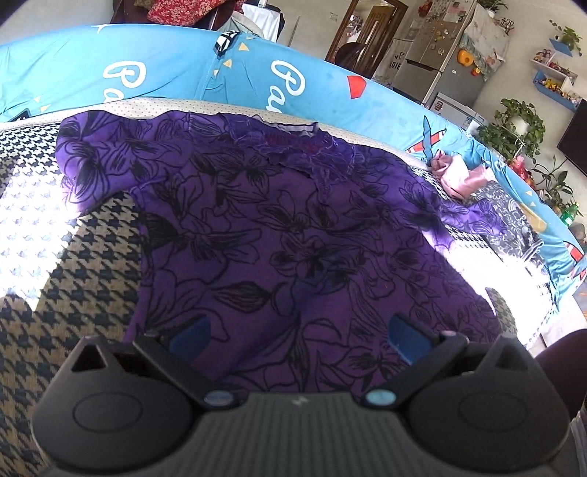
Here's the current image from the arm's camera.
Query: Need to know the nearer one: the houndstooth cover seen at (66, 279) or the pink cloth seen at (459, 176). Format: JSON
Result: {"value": "houndstooth cover"}
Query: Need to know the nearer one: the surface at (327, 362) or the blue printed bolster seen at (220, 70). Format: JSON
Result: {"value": "surface at (327, 362)"}
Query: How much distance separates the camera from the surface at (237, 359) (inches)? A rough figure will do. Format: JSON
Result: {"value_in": 7}
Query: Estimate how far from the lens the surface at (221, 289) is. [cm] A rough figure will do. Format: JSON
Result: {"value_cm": 20}
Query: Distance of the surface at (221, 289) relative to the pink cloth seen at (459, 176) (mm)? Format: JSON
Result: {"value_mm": 721}
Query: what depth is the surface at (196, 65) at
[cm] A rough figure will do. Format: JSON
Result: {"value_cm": 38}
